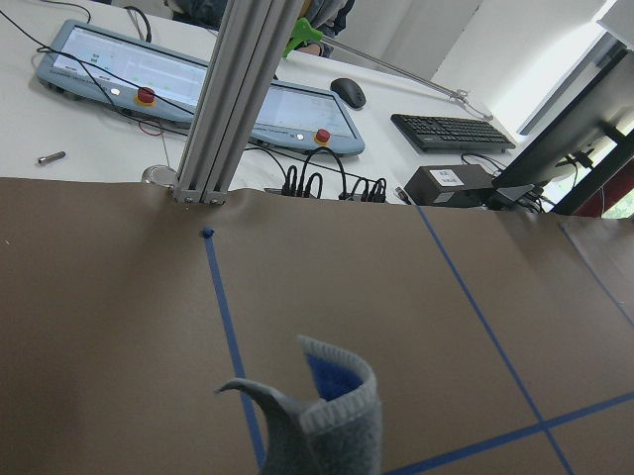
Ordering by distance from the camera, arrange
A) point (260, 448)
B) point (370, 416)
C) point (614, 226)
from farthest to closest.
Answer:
point (614, 226) → point (260, 448) → point (370, 416)

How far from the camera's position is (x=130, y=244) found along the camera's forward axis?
0.521 meters

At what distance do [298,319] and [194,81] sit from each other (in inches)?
23.52

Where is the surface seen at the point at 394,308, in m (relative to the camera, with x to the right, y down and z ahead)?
(0.106, 0.094, 0.635)

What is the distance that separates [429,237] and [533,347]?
0.234 m

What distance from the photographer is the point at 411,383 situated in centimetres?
56.1

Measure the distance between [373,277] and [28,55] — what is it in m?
0.726

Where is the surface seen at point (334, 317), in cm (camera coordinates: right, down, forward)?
(2.1, 9.7, 57.9)

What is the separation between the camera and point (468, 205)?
108.1 centimetres

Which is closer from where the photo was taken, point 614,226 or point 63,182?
point 63,182

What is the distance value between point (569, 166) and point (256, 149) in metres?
0.727

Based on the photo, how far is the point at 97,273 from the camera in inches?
18.94

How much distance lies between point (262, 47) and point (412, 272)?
397 millimetres

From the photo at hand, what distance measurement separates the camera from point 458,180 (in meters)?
1.043

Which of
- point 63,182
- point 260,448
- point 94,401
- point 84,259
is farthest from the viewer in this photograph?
point 63,182

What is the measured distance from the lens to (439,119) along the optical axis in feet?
4.425

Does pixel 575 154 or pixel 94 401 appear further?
pixel 575 154

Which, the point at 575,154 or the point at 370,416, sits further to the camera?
the point at 575,154

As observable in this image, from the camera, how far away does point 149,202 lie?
1.876 feet

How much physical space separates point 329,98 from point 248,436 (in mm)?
872

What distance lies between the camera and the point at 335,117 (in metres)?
1.072

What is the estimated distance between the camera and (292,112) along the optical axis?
3.303ft

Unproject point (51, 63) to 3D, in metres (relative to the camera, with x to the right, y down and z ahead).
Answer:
(-0.455, -0.302, 0.784)
